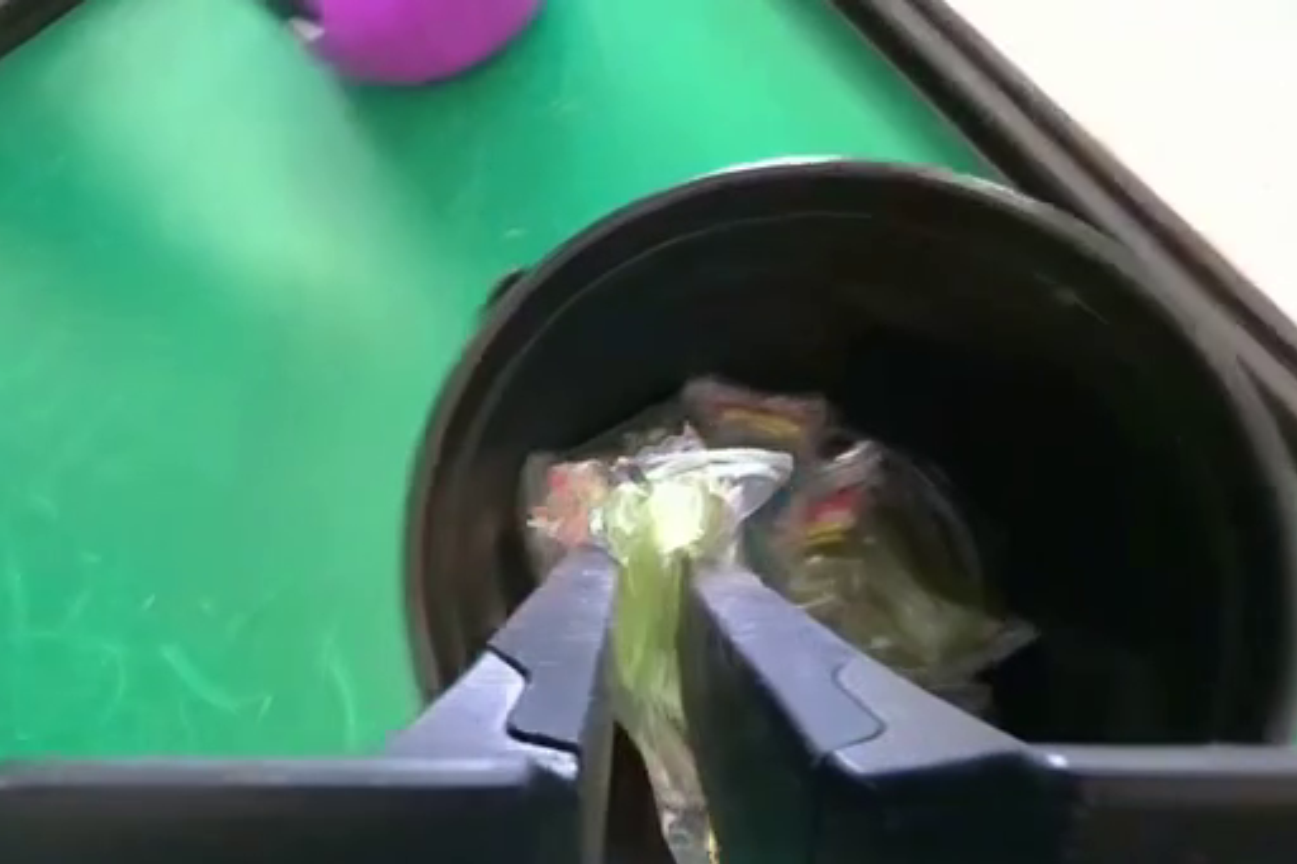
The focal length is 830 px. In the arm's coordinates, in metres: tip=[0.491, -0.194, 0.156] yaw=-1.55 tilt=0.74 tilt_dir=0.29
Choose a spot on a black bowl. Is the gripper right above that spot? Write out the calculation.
Black bowl: pixel (1196, 482)
Spot straight below the gripper: (735, 679)
Offset right in the image ~ 0.087 m
Offset up in the image ~ 0.024 m
Image right, in the arm's axes = (cos(yaw), sin(yaw)) = (cos(-1.55), sin(-1.55)) = (0.021, -1.000)
Image up, in the arm's axes = (-sin(yaw), cos(yaw)) = (1.000, 0.021)
Move = offset right * image right + offset up * image up = 0.087 * (0.021, -1.000) + 0.024 * (1.000, 0.021) = (0.026, -0.086) m
New position = tip + move = (0.491, -0.194) + (0.026, -0.086) = (0.517, -0.280) m
Length of the move = sqrt(0.026**2 + (-0.086)**2) = 0.090 m
Lined up (within 0.02 m)? 0.090 >= 0.02, so no
